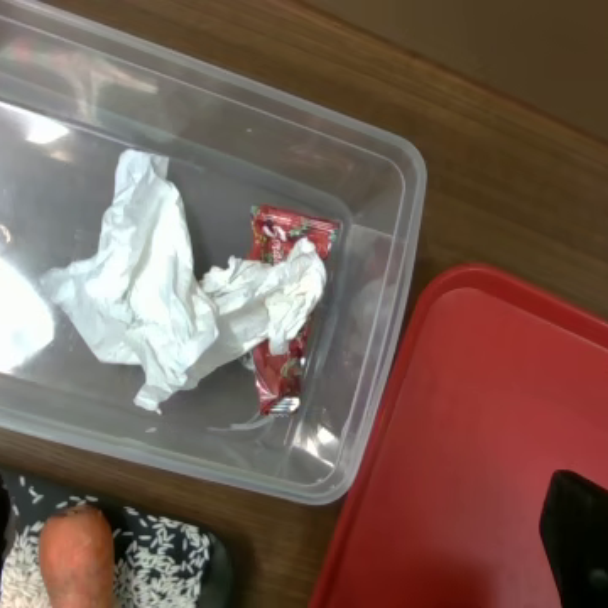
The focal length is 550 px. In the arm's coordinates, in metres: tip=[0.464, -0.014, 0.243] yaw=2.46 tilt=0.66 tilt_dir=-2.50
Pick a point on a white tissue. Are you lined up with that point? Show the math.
White tissue: at (166, 323)
Spot straight below the gripper: (202, 431)
Offset right in the image ≈ -0.024 m
Offset up in the image ≈ 0.060 m
Image right, in the arm's axes = (cos(yaw), sin(yaw)) = (cos(2.46), sin(2.46)) = (-0.777, 0.630)
Image up, in the arm's axes = (-sin(yaw), cos(yaw)) = (-0.630, -0.777)
Move = offset right * image right + offset up * image up = -0.024 * (-0.777, 0.630) + 0.060 * (-0.630, -0.777) = (-0.019, -0.062) m
Goal = tip + move = (0.464, -0.014) + (-0.019, -0.062) = (0.445, -0.076) m
Length of the move = sqrt((-0.019)^2 + (-0.062)^2) = 0.065 m
Lined up (within 0.02 m)? 0.065 >= 0.02, so no
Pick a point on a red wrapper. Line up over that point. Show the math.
Red wrapper: at (282, 227)
Spot straight below the gripper: (202, 431)
Offset right in the image ≈ 0.044 m
Offset up in the image ≈ 0.126 m
Image right, in the arm's axes = (cos(yaw), sin(yaw)) = (cos(2.46), sin(2.46)) = (-0.777, 0.630)
Image up, in the arm's axes = (-sin(yaw), cos(yaw)) = (-0.630, -0.777)
Move = offset right * image right + offset up * image up = 0.044 * (-0.777, 0.630) + 0.126 * (-0.630, -0.777) = (-0.114, -0.070) m
Goal = tip + move = (0.464, -0.014) + (-0.114, -0.070) = (0.350, -0.084) m
Length of the move = sqrt((-0.114)^2 + (-0.070)^2) = 0.134 m
Lined up already (within 0.02 m)? 0.134 >= 0.02, so no
